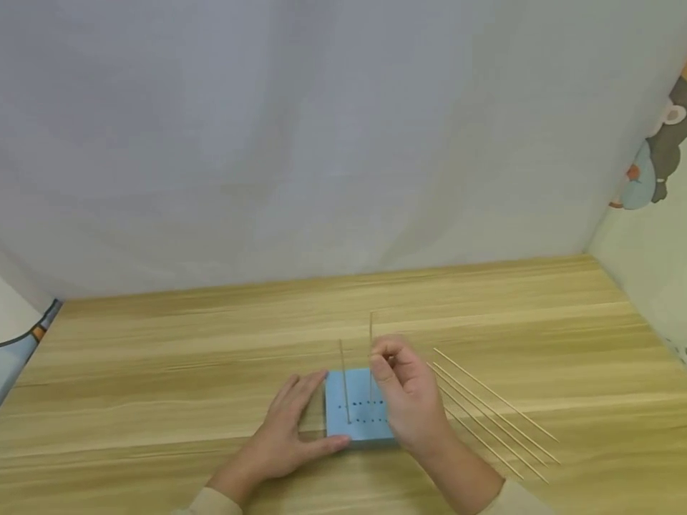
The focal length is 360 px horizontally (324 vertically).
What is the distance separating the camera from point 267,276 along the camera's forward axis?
0.69 m

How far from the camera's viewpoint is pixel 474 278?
65.3 cm

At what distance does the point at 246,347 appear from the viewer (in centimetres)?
58.9

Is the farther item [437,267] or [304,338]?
[437,267]

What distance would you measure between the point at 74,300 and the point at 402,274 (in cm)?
63.0

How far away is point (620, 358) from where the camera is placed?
53.0cm

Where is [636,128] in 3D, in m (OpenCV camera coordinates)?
(0.431, -0.210, 0.540)

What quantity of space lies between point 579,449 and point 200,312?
0.60m

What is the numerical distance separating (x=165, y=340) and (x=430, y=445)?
0.48 meters

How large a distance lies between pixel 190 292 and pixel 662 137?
794mm

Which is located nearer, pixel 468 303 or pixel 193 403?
pixel 193 403

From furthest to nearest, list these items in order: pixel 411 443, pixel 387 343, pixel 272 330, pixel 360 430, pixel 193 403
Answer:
pixel 272 330, pixel 193 403, pixel 360 430, pixel 387 343, pixel 411 443

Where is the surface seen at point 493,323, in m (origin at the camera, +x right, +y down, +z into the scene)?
(0.238, 0.116, 0.580)

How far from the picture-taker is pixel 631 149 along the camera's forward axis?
558 millimetres

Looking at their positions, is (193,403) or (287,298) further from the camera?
(287,298)

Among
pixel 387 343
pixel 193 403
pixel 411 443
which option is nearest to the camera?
pixel 411 443

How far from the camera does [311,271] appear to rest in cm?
68.4

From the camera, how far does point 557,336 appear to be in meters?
0.56

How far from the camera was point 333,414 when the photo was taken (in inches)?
18.11

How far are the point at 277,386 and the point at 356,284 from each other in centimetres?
23.8

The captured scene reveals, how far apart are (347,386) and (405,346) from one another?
0.490 feet

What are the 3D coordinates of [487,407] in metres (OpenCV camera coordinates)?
(0.197, 0.227, 0.498)

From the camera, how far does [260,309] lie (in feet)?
2.10
